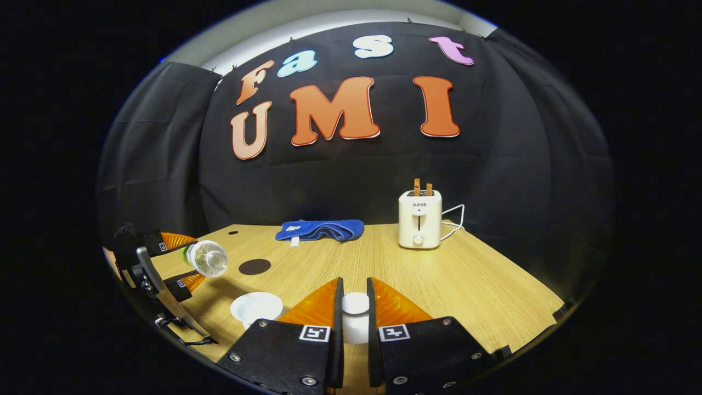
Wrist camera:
The z-distance from the camera to pixel 423,258 is 0.38 metres.
Pixel 325,163 sits 0.66 metres from the camera.
The distance between the lens and pixel 429,247 is 0.42 metres.
